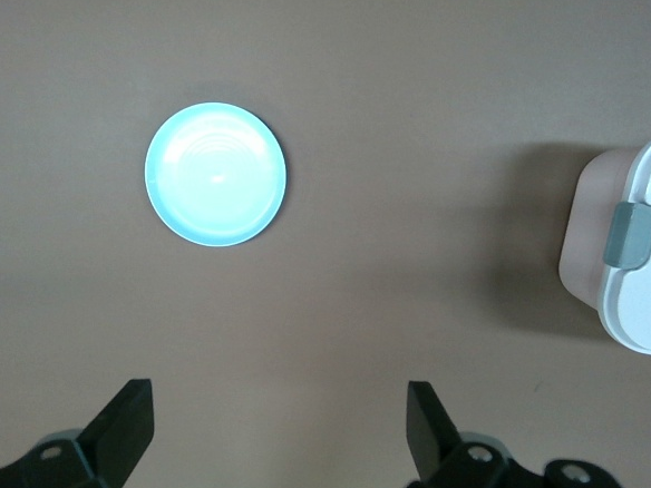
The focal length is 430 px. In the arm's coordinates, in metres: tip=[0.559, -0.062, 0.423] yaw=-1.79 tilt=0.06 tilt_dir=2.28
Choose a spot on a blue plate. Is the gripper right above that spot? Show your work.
Blue plate: pixel (215, 165)
Going straight down, the gripper lands at: (310, 245)
Error right in the image ≈ -0.123 m
Error up in the image ≈ 0.109 m
Image right, in the arm's axes = (cos(yaw), sin(yaw)) = (cos(-1.79), sin(-1.79)) = (-0.217, -0.976)
Image up, in the arm's axes = (-sin(yaw), cos(yaw)) = (0.976, -0.217)
Move = error right · image right + error up · image up = -0.123 · (-0.217, -0.976) + 0.109 · (0.976, -0.217) = (0.133, 0.096) m
New position = tip + move = (0.559, -0.062) + (0.133, 0.096) = (0.692, 0.034) m
Length of the move = √(0.133² + 0.096²) = 0.164 m
Lined up (within 0.02 m)? 0.164 ≥ 0.02, so no
